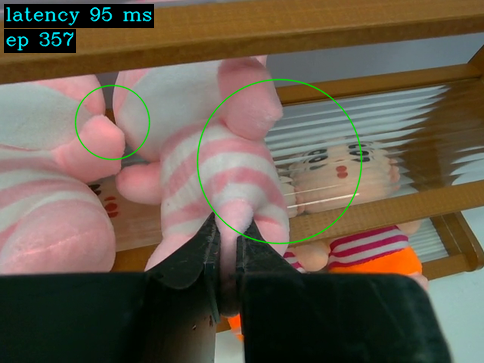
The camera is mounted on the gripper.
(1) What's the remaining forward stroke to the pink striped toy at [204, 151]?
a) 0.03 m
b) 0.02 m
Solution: b
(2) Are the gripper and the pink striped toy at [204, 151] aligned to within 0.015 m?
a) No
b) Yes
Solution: a
